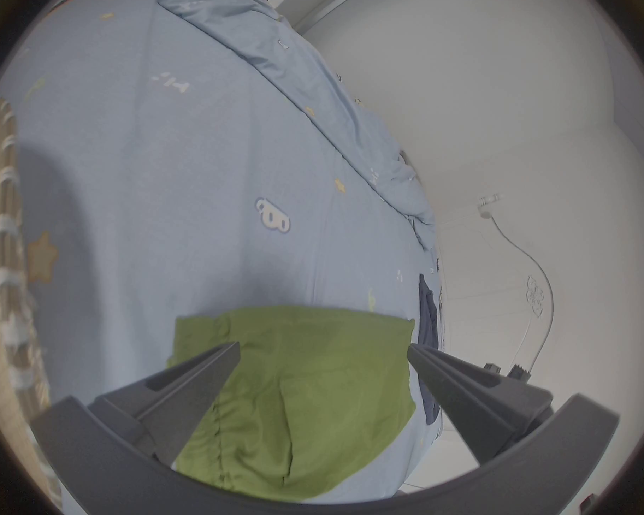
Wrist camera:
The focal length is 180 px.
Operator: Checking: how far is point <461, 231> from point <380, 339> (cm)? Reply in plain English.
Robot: The distance separating point <461, 231> and point <380, 339> is roughly 114.8 cm.
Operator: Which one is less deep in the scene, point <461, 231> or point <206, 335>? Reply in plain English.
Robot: Between point <206, 335> and point <461, 231>, the nearer to the camera turns out to be point <206, 335>.
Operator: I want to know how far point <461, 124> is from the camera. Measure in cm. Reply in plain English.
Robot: From the lens, point <461, 124> is about 99.3 cm away.
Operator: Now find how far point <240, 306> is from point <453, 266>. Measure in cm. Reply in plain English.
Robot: From point <453, 266> to point <240, 306> it is 123.3 cm.
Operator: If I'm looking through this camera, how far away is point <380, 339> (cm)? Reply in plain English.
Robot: The camera is separated from point <380, 339> by 31.5 cm.
